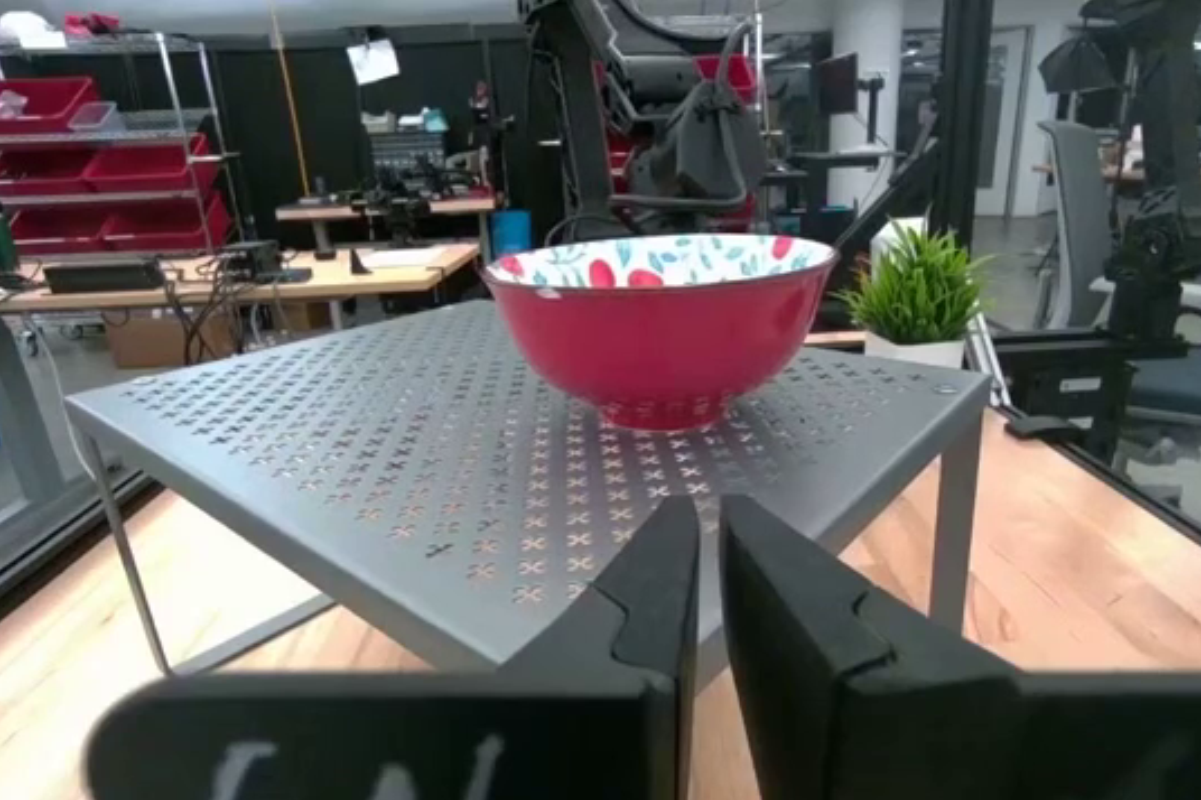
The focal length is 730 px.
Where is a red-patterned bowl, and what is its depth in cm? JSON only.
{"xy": [662, 321], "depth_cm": 19.4}
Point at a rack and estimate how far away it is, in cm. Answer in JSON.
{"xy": [124, 43], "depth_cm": 397.5}
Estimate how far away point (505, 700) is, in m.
0.034
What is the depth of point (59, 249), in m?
2.282
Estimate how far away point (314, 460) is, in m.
0.235
